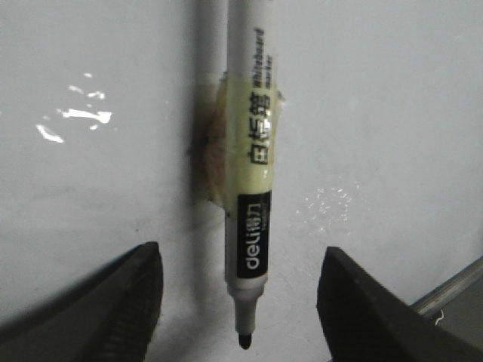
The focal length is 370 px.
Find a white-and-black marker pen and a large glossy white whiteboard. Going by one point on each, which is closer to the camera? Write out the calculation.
White-and-black marker pen: pixel (250, 189), depth ≈ 11.4 cm
Large glossy white whiteboard: pixel (392, 99), depth ≈ 18.8 cm
Comparison: 11.4 < 18.8
Answer: white-and-black marker pen
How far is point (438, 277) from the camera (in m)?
0.272
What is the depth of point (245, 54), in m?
0.105
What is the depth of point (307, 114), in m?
0.151
